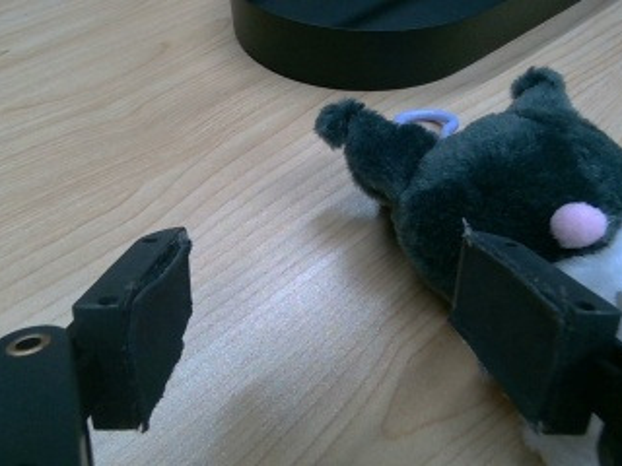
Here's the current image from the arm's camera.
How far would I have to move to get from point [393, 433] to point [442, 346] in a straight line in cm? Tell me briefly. Around 3.1 cm.
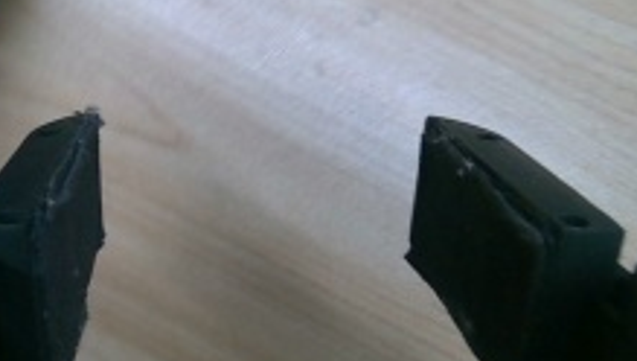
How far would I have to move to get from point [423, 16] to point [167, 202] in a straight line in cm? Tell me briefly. Around 7.4 cm.
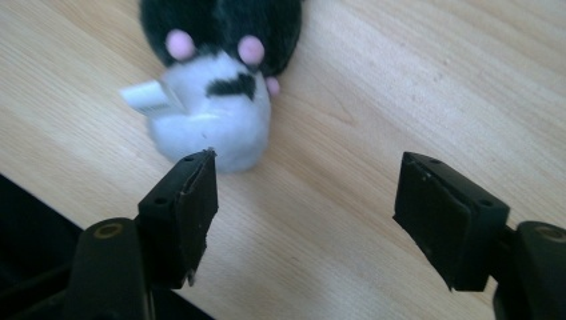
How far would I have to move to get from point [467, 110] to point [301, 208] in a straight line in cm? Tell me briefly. Around 10.7 cm.
